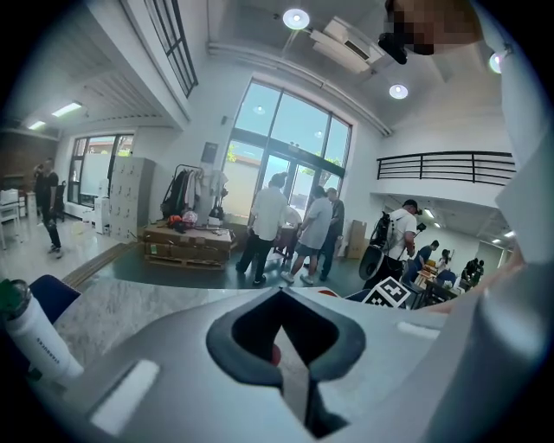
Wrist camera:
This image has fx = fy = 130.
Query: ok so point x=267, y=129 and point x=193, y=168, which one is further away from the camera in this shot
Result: point x=267, y=129
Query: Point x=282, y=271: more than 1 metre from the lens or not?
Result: yep
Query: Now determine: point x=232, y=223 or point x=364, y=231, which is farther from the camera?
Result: point x=364, y=231
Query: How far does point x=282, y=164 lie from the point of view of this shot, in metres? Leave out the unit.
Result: 3.16
